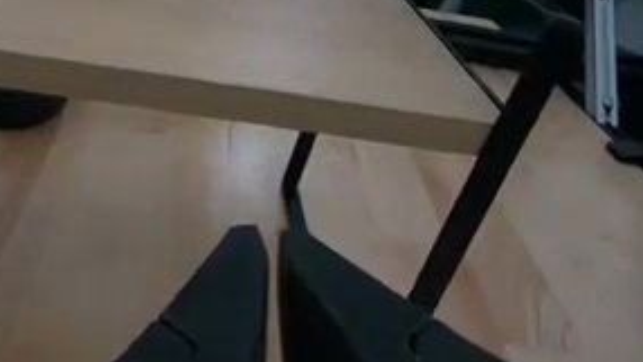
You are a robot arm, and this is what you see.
What is the depth value of pixel [390, 129]? Answer: 238 mm.
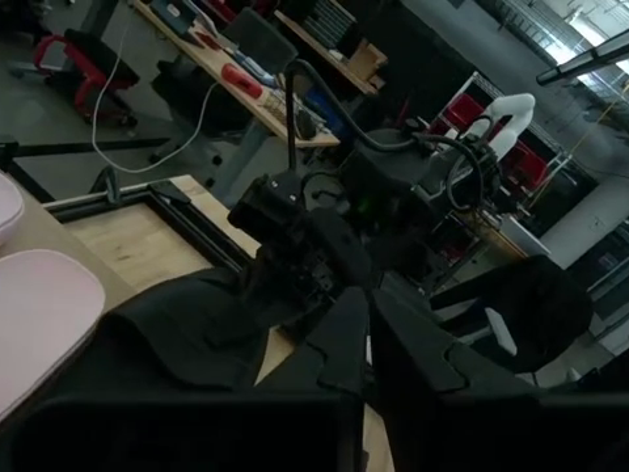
What is the depth value of pixel [578, 177]? Answer: 4510 mm.
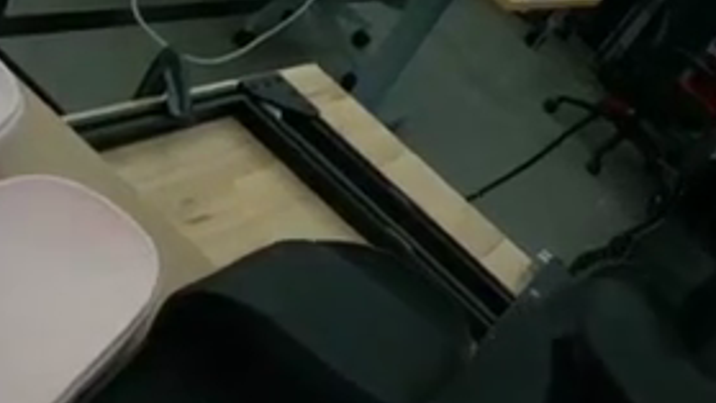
What is the depth value of pixel [558, 83]? Answer: 4124 mm.
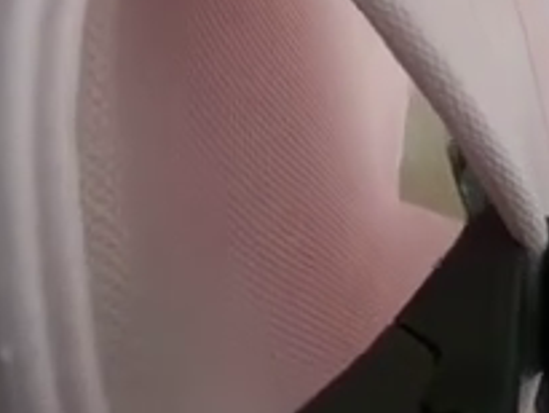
What is the depth value of pixel [526, 170]? Answer: 96 mm.
